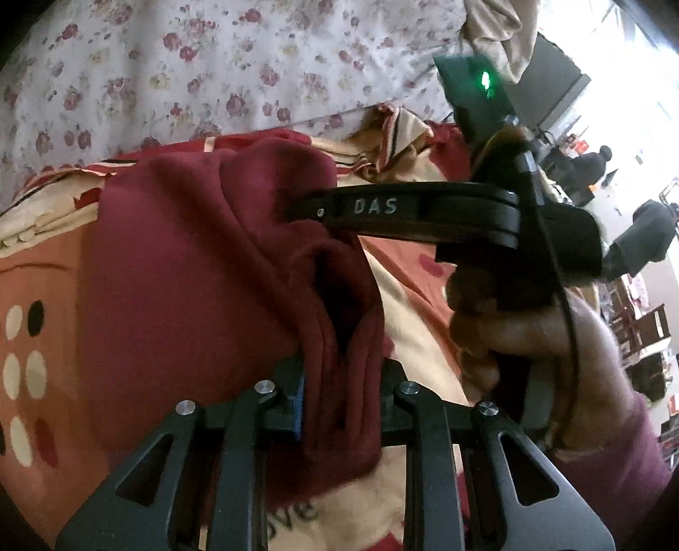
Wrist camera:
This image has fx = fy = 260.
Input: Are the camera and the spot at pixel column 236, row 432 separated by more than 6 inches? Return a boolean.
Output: False
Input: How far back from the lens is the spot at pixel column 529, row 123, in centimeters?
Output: Approximately 7 centimeters.
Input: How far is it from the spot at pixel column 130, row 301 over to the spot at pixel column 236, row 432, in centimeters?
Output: Somewhere around 9 centimeters.
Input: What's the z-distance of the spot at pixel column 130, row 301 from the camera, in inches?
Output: Somewhere near 4 inches.
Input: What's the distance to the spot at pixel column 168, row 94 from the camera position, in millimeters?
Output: It's 195 millimeters away.
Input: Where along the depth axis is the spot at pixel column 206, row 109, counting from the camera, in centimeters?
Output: Around 23 centimeters.
